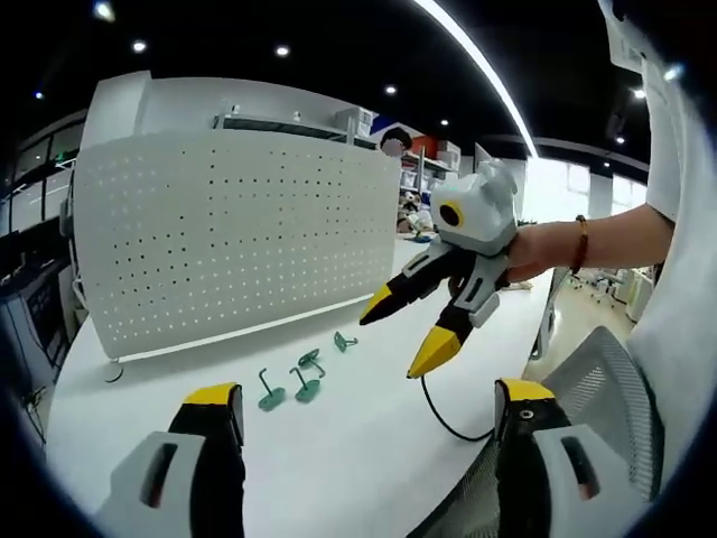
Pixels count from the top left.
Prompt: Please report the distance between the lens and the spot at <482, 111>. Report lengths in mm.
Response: 3202 millimetres

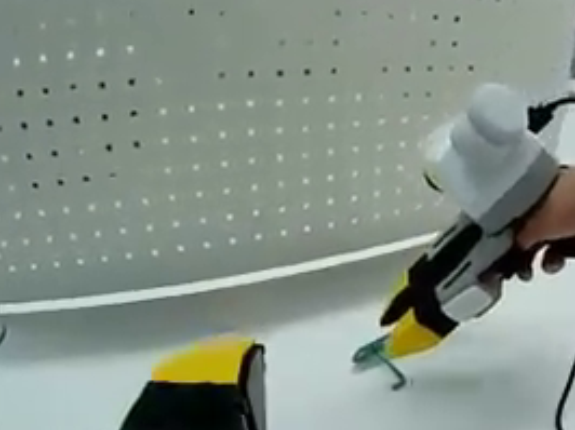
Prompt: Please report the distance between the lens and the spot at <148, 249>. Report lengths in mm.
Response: 420 millimetres

